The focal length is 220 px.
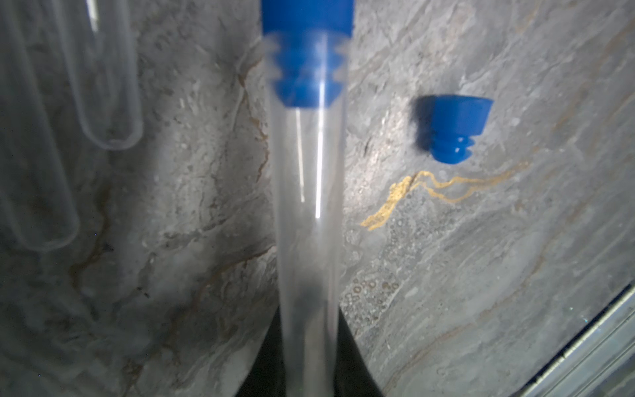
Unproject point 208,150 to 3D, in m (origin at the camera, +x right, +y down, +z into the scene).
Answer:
(-0.036, -0.012, 0.075)

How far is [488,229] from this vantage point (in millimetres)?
104

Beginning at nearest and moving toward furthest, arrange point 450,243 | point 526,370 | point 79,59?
1. point 79,59
2. point 450,243
3. point 526,370

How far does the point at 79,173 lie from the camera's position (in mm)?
73

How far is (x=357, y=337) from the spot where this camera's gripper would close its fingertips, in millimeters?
39

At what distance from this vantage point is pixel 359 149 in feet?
0.27

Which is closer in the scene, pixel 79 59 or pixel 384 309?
pixel 79 59

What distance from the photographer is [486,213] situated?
0.10m

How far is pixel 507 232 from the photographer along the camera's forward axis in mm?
106

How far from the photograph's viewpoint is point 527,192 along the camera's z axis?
99mm

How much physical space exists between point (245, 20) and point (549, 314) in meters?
0.21

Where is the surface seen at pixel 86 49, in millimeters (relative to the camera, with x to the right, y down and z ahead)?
(-64, -36, 62)

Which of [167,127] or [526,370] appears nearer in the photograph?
[167,127]

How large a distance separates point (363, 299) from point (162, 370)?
10.2 cm

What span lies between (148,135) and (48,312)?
83 millimetres

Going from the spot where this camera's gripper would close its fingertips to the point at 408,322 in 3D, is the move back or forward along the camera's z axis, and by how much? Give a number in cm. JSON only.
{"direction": "forward", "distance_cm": 2.3}

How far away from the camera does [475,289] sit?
117 millimetres

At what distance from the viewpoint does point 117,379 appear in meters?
0.10

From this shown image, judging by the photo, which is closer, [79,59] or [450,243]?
[79,59]

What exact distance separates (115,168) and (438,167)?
117 millimetres

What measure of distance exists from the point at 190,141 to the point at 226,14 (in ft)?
0.12

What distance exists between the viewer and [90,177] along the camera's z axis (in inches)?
2.89

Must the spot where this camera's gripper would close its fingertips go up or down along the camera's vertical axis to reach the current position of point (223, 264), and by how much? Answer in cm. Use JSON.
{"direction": "up", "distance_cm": 2.1}

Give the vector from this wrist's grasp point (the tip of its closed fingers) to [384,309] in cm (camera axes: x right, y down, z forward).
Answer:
(3.6, 0.8, 1.8)

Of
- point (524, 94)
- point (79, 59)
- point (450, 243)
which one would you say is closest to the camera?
point (79, 59)

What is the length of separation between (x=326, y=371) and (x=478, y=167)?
0.09m

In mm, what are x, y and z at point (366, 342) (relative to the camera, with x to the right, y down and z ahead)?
(29, 78, 119)
